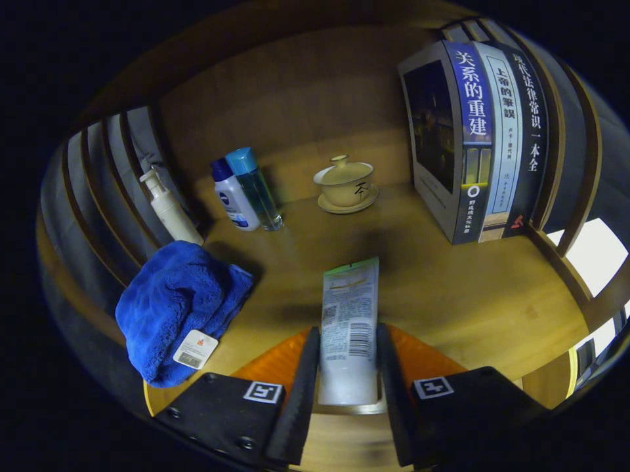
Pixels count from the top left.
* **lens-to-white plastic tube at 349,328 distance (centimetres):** 12
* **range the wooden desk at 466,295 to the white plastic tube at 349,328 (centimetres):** 11
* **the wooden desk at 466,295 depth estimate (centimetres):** 14
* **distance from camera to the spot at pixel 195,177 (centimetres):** 37
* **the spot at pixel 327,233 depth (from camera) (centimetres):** 28
